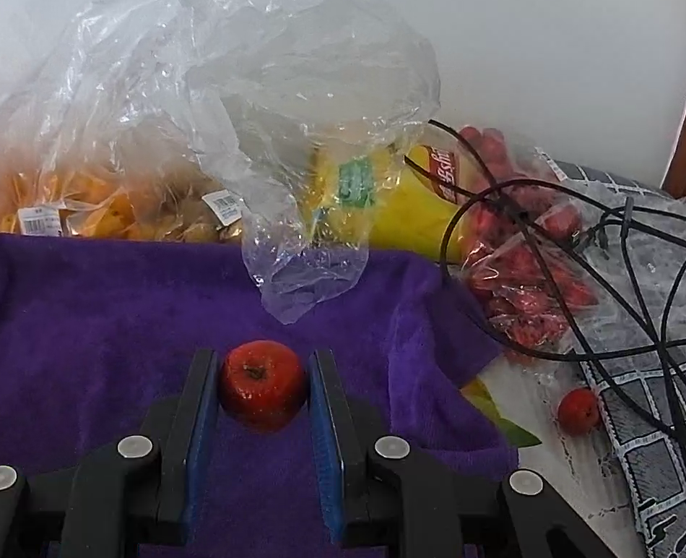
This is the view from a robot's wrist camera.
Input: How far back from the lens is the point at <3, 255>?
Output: That's 269 mm.
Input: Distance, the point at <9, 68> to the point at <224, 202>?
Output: The distance is about 171 mm.
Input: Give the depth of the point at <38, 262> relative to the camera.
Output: Close to 277 mm.
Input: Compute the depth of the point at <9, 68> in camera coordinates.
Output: I'd estimate 173 mm.
